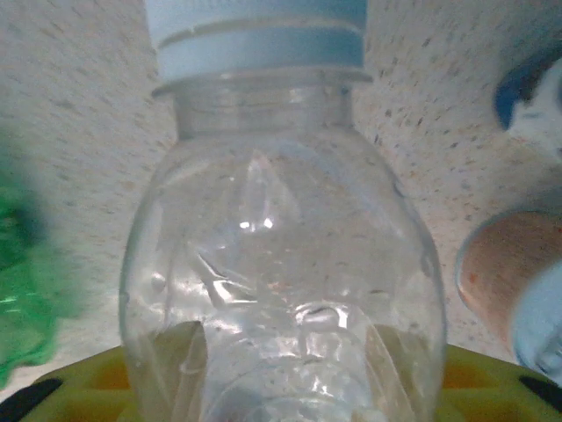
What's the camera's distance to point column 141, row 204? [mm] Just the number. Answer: 212
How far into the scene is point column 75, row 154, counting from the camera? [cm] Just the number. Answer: 21.0
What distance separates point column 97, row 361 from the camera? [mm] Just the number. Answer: 70
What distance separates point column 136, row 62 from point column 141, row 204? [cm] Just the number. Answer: 8.2
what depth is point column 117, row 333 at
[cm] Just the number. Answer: 24.1
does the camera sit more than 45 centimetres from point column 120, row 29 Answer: no
